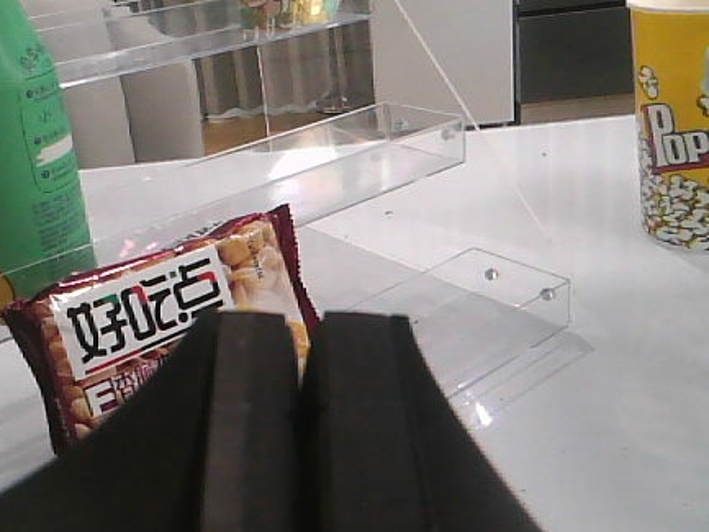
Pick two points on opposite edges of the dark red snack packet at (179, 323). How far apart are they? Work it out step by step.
Physical size ≈ 13.1 cm
Edge pixels: (34, 375), (300, 281)
Size in pixels = √((300 - 34)² + (375 - 281)²) = 282 px
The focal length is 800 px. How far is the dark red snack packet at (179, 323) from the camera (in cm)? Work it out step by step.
Depth = focal length × physical size / size in pixels = 800 × 13.1 / 282 = 37.2 cm
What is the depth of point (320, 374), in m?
0.097
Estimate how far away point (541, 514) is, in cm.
36.3
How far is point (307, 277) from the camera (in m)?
0.618
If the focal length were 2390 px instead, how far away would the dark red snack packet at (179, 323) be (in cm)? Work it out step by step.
Depth = focal length × physical size / size in pixels = 2390 × 13.1 / 282 = 111.0 cm
